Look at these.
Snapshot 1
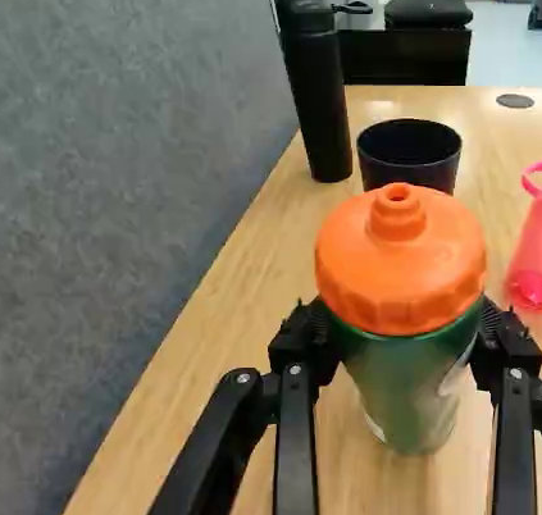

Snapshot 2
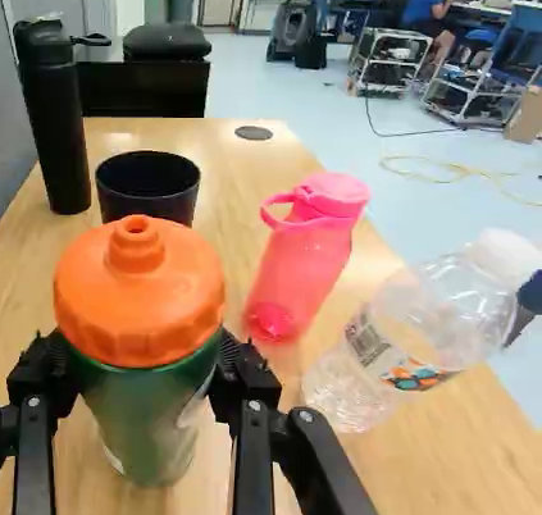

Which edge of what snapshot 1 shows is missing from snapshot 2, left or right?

Left

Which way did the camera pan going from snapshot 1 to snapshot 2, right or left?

Right

